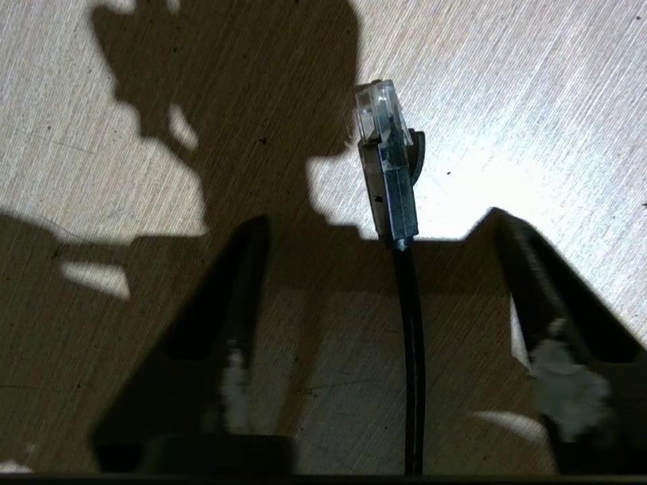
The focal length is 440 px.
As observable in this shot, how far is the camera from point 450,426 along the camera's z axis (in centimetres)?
13.5

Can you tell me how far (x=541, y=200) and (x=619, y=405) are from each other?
2.65 inches

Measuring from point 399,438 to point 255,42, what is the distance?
124 millimetres

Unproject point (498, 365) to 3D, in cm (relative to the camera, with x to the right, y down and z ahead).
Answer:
(5.4, 3.8, 13.1)

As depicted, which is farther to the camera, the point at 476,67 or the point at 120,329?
the point at 120,329

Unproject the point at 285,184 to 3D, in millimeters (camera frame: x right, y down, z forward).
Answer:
(-10, -16, 123)

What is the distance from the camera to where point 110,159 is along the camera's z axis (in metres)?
0.124

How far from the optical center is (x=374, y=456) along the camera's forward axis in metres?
0.139

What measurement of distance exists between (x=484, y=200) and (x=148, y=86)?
0.319 feet

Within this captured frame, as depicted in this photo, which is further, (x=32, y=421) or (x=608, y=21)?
(x=32, y=421)

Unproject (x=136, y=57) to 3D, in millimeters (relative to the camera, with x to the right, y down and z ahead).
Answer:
(-49, -49, 119)

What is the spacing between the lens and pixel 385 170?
0.357 ft

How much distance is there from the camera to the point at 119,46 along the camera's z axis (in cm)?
11.9

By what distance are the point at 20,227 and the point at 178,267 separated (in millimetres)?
47

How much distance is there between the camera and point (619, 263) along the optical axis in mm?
122

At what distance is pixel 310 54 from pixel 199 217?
0.054m

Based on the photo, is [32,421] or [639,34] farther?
[32,421]

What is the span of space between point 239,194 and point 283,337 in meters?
0.044

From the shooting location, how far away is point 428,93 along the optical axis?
11.7cm

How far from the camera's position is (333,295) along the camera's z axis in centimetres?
12.9

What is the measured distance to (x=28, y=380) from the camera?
13.8cm
